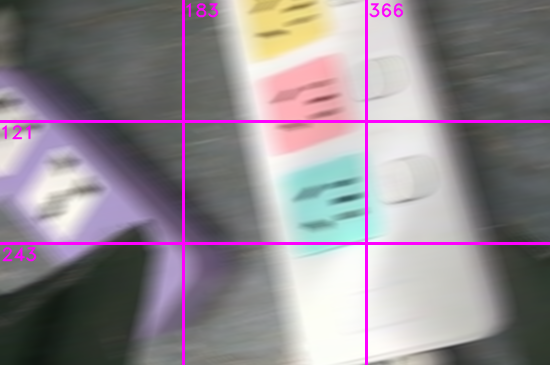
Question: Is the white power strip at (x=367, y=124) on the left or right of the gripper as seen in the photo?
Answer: right

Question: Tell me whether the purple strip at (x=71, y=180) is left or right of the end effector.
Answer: left

